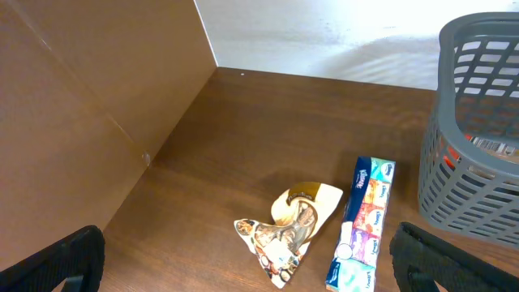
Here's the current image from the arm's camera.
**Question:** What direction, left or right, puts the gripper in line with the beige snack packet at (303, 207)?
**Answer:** right

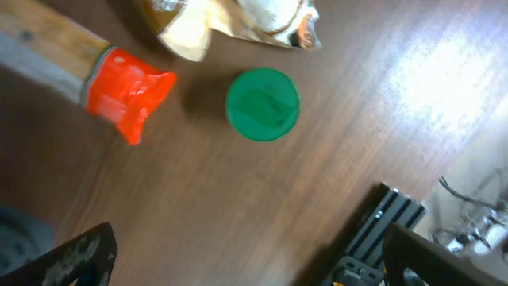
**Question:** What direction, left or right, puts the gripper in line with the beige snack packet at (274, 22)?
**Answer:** right

